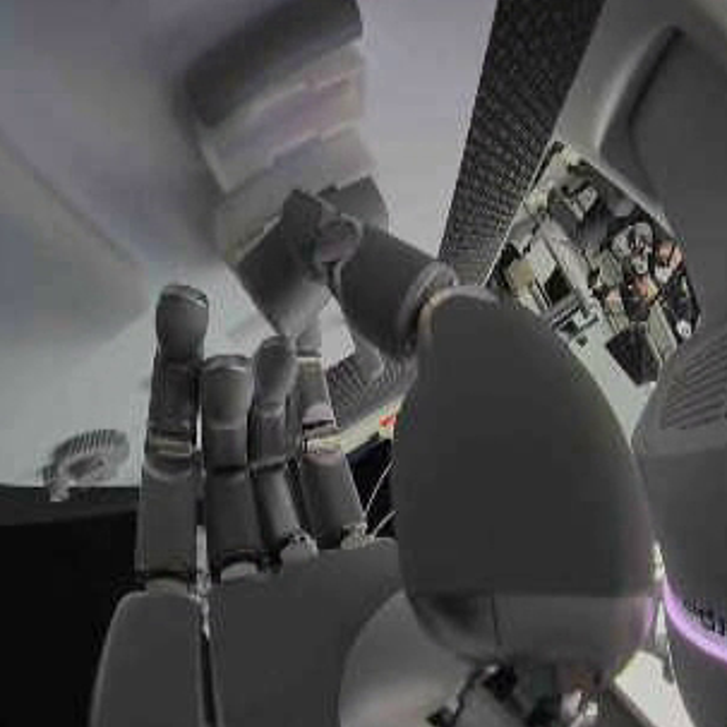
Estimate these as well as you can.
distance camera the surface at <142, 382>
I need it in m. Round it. 0.18 metres or so.
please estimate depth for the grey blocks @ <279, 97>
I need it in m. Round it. About 0.08 metres.
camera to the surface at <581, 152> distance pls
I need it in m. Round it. I'd estimate 0.26 metres.
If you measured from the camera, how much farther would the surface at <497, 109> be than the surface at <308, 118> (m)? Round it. 0.06 metres more distance.
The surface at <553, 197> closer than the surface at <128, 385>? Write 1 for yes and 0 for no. 0
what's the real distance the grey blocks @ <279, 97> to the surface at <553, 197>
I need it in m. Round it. ~2.33 metres
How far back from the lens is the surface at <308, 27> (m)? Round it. Looks like 0.07 metres.
